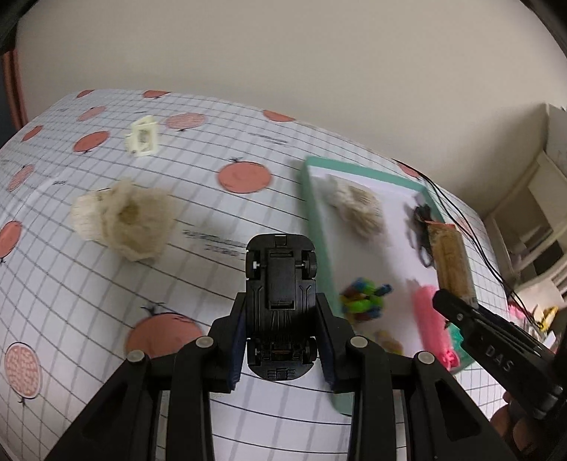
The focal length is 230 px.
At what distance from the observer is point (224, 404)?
0.130m

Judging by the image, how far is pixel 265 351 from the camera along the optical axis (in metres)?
0.096

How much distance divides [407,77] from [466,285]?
40.5 centimetres

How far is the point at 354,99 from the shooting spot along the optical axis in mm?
391

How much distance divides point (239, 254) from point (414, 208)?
0.291 metres

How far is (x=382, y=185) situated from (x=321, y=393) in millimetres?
299

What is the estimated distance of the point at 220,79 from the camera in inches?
15.51

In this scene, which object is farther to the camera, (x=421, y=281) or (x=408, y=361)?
(x=421, y=281)

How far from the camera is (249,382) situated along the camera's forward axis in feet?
0.478

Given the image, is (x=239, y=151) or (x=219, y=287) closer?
(x=219, y=287)

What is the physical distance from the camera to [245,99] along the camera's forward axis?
1.368 feet

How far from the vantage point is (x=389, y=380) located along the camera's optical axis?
5.4 centimetres

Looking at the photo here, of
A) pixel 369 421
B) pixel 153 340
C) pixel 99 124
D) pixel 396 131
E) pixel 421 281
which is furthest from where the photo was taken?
pixel 396 131

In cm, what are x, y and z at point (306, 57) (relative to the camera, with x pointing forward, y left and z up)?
(34.9, -4.5, 33.5)

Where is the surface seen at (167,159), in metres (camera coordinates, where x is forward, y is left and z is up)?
(0.267, 0.152, 0.095)

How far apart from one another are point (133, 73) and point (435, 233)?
0.680 m

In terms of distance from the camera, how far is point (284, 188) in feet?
0.925

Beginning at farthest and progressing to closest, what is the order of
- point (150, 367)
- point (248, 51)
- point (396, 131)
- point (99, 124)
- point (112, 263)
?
point (396, 131) > point (248, 51) > point (99, 124) > point (112, 263) > point (150, 367)

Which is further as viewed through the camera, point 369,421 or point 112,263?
point 112,263

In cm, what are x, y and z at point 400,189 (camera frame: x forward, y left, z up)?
(34.2, -19.3, 6.9)

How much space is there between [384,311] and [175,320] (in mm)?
198

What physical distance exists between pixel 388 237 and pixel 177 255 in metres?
0.247

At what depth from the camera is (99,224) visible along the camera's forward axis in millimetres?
150
